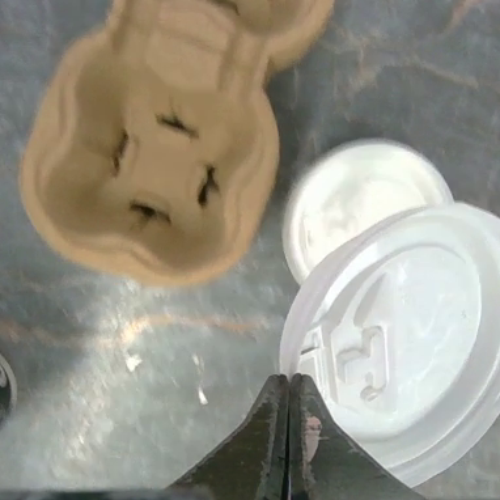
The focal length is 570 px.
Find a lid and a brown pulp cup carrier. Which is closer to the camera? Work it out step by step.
Lid: pixel (412, 314), depth ≈ 14.5 cm
Brown pulp cup carrier: pixel (151, 156), depth ≈ 29.0 cm
Depths: 14.5 < 29.0
Closer to the camera: lid
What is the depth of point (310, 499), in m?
0.073
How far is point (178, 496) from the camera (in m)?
0.034
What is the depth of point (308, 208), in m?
0.297
